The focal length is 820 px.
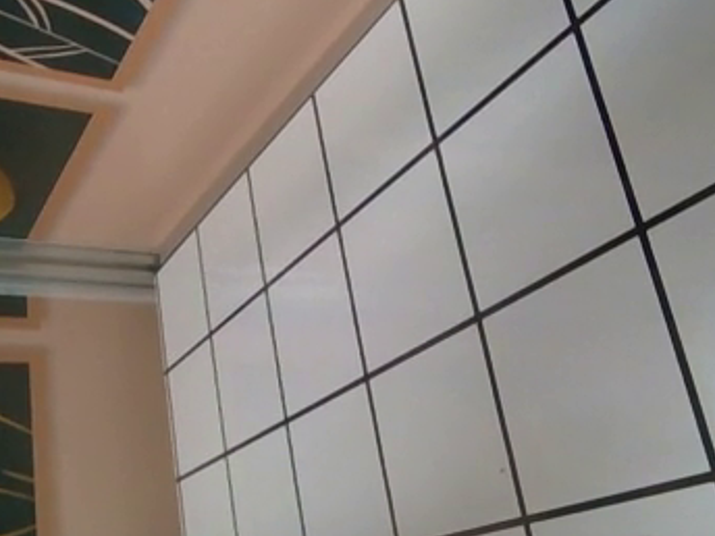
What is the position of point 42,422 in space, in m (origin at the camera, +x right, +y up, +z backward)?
(-0.290, -0.142, -0.731)

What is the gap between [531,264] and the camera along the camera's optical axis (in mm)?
386

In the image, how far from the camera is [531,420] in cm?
37.8

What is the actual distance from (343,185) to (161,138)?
0.194 metres

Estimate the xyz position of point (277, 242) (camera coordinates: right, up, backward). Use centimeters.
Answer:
(-5.8, 1.8, -58.8)

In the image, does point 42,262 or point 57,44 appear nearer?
point 57,44

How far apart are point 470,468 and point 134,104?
1.184 ft

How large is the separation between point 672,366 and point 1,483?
0.591m

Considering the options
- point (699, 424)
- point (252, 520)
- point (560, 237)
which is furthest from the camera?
point (252, 520)

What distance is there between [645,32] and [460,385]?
18.3 cm

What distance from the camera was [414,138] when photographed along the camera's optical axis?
466mm

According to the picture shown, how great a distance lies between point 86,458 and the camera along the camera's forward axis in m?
0.740

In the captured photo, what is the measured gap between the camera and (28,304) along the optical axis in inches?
30.28

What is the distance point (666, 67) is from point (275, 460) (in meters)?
0.364

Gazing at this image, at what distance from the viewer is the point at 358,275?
501 millimetres

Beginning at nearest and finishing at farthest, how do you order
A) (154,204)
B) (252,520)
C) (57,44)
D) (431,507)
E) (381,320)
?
(431,507)
(381,320)
(57,44)
(252,520)
(154,204)

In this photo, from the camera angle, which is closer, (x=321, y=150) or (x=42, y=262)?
(x=321, y=150)

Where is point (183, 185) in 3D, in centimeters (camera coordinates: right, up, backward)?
(-15.1, 7.1, -71.2)

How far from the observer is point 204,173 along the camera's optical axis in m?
0.690

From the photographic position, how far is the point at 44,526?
27.38 inches

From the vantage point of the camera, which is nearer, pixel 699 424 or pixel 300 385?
pixel 699 424

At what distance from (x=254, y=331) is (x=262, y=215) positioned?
86 millimetres

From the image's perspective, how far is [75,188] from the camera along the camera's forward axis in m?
0.688
